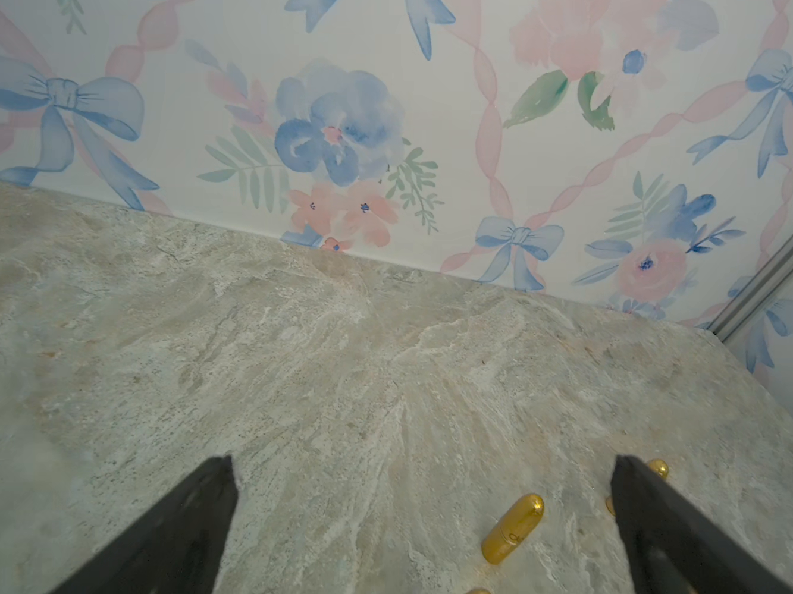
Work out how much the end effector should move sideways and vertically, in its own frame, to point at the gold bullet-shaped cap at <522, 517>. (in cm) Right by 6.7 centimetres; down by 19.5 centimetres.
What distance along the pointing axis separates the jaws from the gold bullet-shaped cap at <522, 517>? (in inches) Roughly 4.1 inches.
